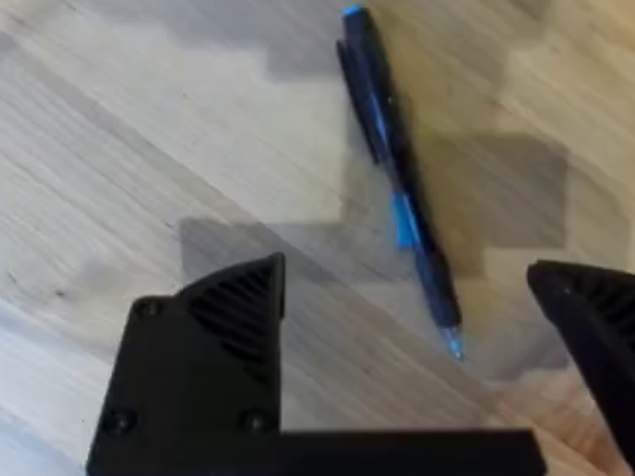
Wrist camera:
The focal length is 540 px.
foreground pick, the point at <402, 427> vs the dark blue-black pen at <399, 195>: the dark blue-black pen at <399, 195>
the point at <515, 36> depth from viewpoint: 206 mm
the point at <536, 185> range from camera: 221 mm
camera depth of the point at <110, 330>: 224 mm
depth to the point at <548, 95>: 212 mm
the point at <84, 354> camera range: 225 mm
